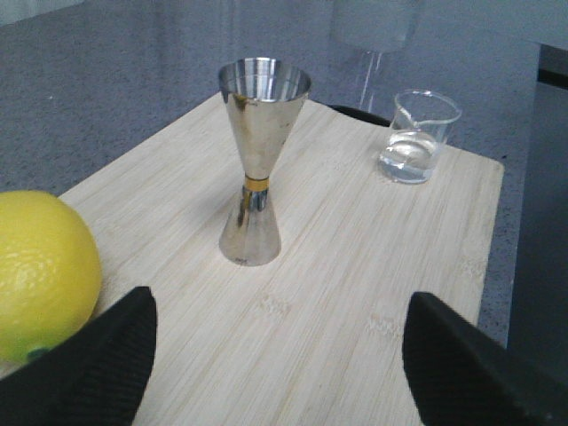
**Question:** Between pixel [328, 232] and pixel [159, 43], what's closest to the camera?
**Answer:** Pixel [328, 232] is the nearer one.

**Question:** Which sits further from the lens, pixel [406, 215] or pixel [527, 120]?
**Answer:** Pixel [527, 120], by depth.

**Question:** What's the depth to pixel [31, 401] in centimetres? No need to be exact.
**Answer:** Roughly 6 cm from the viewpoint.

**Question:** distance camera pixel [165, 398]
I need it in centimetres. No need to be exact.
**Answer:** Roughly 20 cm from the viewpoint.

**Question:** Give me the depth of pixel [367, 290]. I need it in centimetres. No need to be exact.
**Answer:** The camera is 27 cm from pixel [367, 290].

